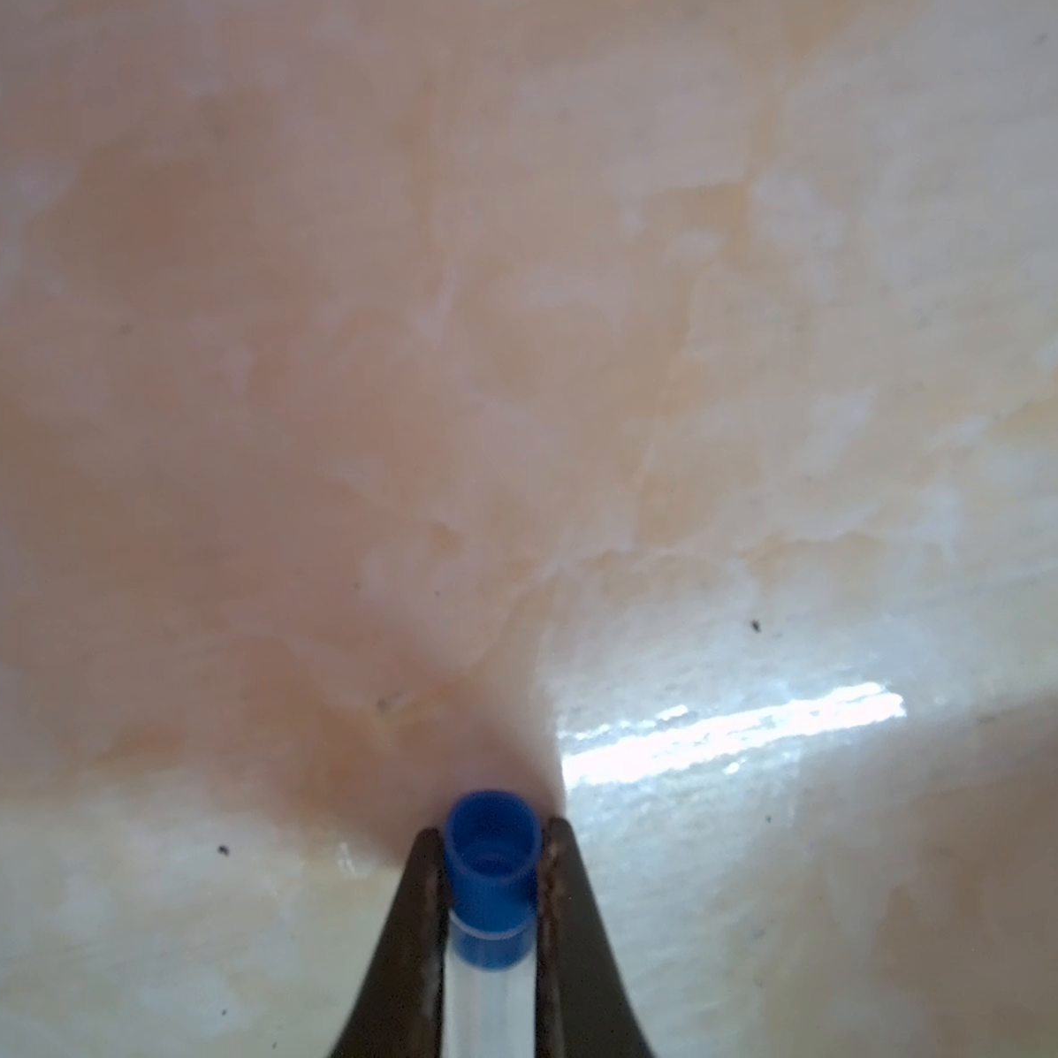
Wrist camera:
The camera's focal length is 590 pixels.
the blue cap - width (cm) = 1.2
